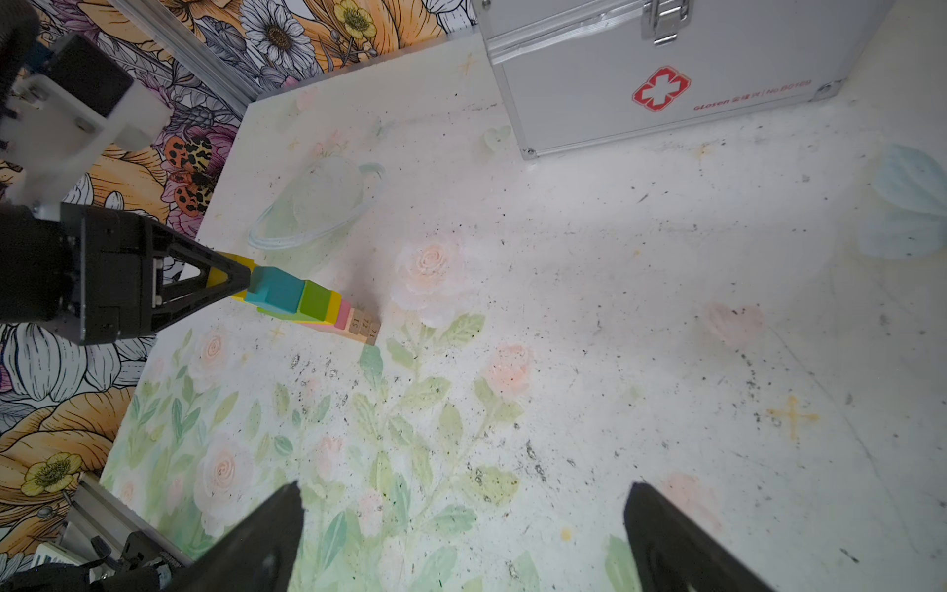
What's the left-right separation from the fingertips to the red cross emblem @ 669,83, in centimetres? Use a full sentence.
The sideways correction needed to align the end effector with the red cross emblem @ 669,83 is 16.8 cm to the right.
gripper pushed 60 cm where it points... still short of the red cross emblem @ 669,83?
no
